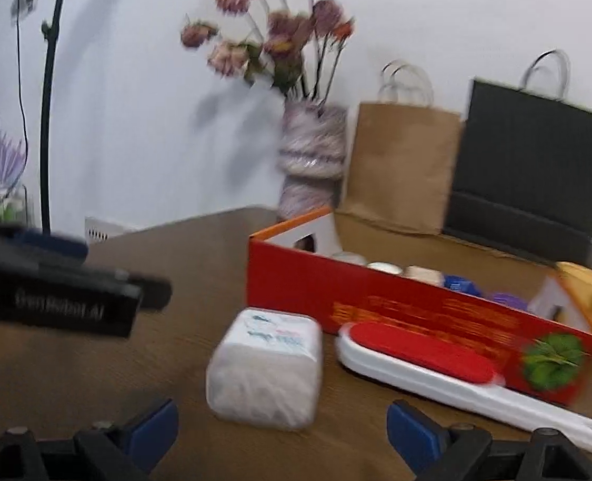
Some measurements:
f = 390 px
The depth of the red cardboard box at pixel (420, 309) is 30.0 cm.
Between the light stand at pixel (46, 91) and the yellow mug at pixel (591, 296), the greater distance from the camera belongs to the light stand.
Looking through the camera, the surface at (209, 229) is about 63.7 cm away.
